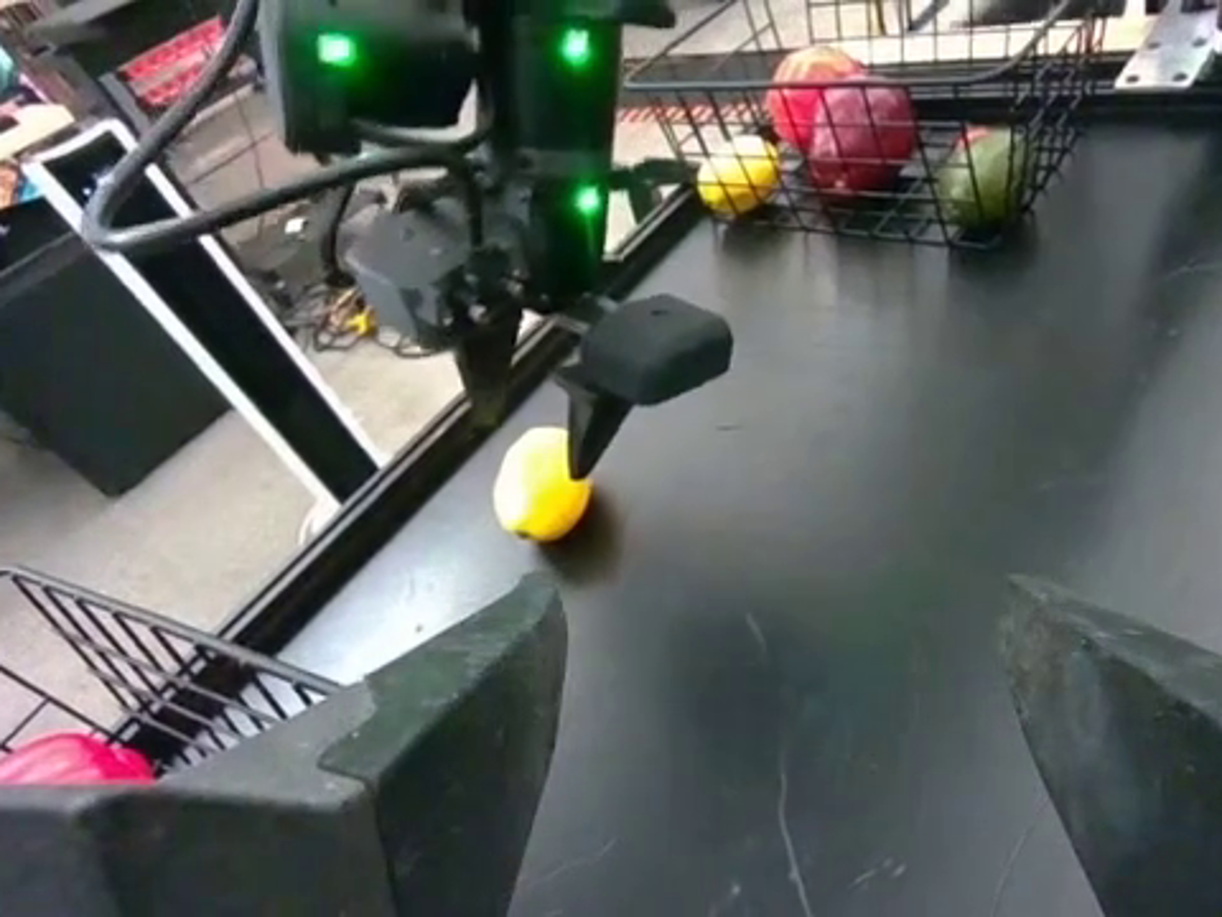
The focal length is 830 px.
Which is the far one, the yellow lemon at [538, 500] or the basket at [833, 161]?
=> The basket.
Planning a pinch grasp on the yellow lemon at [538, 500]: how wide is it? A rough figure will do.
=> ~5 centimetres.
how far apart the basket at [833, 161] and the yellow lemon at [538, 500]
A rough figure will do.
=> ~33 centimetres.
